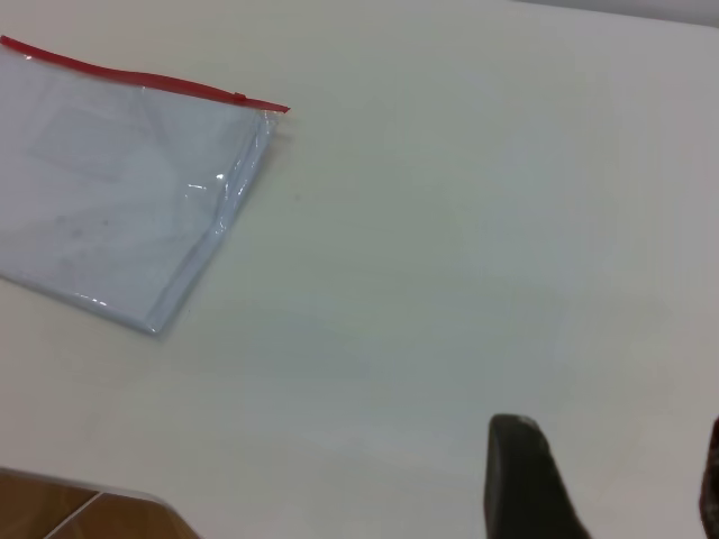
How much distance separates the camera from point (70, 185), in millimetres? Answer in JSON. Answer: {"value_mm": 596}
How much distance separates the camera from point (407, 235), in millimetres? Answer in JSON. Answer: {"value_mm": 573}
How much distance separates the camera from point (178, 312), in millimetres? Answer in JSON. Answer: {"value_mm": 538}
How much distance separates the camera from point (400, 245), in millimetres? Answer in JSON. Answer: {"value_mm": 569}
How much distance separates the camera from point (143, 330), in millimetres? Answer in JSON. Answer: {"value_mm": 531}
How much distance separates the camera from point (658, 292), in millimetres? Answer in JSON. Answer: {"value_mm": 545}
